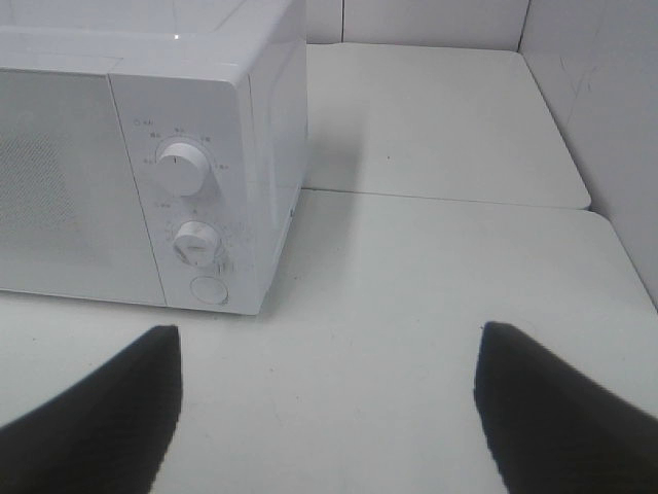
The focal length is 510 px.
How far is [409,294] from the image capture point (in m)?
0.55

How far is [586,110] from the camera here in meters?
0.76

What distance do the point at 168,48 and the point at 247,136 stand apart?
0.301 ft

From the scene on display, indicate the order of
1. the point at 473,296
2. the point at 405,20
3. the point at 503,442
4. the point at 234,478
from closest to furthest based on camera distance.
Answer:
the point at 503,442, the point at 234,478, the point at 473,296, the point at 405,20

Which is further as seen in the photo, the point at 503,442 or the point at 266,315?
the point at 266,315

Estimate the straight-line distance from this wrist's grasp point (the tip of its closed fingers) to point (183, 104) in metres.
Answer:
0.29

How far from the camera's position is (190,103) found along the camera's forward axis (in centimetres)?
36.7

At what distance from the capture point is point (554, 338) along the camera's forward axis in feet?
1.66

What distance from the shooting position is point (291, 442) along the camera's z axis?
16.34 inches

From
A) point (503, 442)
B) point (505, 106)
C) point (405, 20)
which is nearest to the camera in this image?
point (503, 442)

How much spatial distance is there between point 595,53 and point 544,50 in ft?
0.76

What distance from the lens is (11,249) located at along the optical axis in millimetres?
485

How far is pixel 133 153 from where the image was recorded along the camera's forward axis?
400mm

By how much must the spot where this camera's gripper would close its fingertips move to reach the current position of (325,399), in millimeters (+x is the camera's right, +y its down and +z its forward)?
(-3, 118, 326)

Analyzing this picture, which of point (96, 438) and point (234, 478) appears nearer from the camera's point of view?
point (96, 438)

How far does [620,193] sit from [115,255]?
22.99 inches

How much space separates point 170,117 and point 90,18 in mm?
160

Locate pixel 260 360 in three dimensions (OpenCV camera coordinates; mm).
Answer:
(-63, 124, 479)

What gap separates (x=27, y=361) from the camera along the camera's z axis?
0.47 metres

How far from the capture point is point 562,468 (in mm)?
84

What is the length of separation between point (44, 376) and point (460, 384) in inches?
14.61

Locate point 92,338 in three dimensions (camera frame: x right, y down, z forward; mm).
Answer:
(-228, 107, 498)

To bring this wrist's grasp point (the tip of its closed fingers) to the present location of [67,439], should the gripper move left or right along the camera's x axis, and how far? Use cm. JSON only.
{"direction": "left", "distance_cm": 3.6}

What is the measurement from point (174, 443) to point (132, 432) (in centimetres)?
36.1

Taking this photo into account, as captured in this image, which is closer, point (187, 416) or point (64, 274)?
point (187, 416)

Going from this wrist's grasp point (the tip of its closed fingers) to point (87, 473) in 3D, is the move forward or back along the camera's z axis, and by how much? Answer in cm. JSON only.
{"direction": "back", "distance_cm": 4.5}

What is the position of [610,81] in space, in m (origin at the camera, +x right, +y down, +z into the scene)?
(0.374, -0.193, 0.689)
